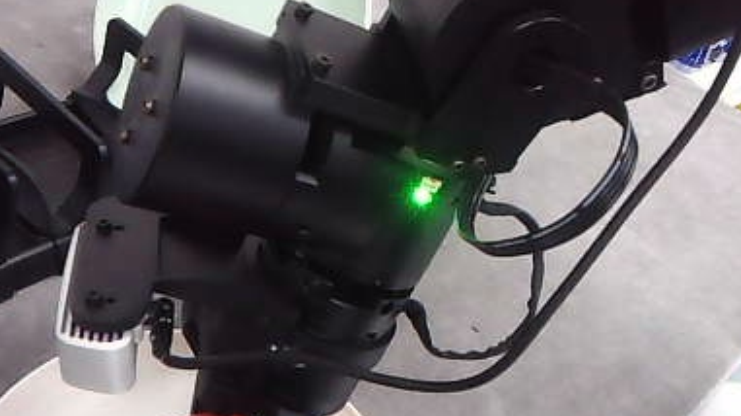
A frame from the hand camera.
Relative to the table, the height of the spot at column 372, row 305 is 18.0 cm.
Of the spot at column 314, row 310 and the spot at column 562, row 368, the spot at column 562, row 368 is lower.
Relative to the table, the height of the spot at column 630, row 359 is 0.0 cm.
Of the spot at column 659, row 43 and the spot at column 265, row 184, the spot at column 265, row 184 is lower.
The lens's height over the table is 37.8 cm.
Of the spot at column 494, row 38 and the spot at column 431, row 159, the spot at column 431, row 159 is lower.
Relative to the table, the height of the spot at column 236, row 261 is 18.2 cm.
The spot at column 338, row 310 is 17.8 cm above the table.
